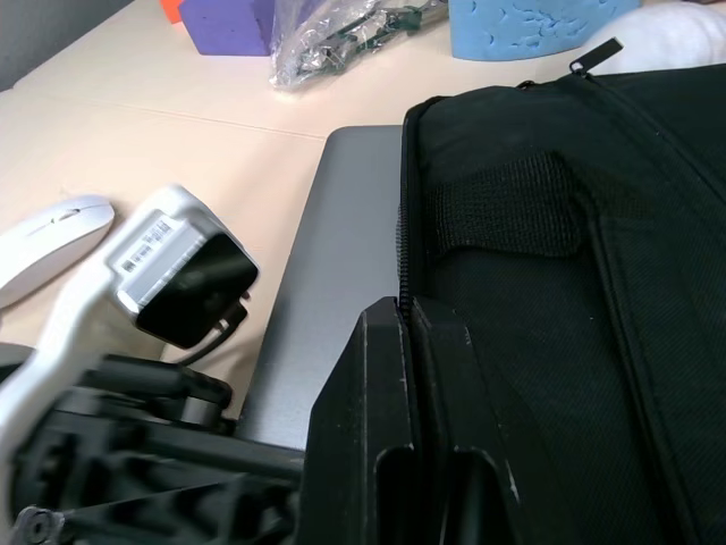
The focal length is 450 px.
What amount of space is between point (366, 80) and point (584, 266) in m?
0.290

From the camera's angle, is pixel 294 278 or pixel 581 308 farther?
pixel 294 278

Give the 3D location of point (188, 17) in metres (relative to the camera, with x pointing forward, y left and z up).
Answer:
(0.444, 0.175, 0.255)

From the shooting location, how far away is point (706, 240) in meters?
0.133

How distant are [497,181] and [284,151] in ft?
0.710

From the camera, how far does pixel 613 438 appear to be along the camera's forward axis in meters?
0.101

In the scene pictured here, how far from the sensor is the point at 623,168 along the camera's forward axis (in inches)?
5.98

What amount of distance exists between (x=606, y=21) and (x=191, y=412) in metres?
0.400

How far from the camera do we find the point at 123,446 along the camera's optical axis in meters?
0.107

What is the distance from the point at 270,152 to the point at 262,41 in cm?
17.1

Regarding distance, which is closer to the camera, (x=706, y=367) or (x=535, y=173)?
(x=706, y=367)

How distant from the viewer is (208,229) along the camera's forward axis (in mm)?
140

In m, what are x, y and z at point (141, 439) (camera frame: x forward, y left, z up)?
(0.111, 0.056, -0.043)

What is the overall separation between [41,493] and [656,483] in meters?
0.139

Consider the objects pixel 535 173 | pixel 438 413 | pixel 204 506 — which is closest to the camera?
pixel 438 413

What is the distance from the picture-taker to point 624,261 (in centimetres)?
12.7

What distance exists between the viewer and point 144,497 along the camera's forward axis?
99mm

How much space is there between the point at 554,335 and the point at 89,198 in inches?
13.26

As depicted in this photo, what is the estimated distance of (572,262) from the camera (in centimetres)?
13.2

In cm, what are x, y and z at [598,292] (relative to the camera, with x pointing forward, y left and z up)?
(12.6, -6.7, -0.6)

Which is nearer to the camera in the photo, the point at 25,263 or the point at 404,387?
the point at 404,387

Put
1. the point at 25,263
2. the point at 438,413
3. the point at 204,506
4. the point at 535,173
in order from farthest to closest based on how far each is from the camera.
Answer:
1. the point at 25,263
2. the point at 535,173
3. the point at 204,506
4. the point at 438,413

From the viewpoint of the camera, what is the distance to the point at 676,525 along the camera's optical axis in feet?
0.295
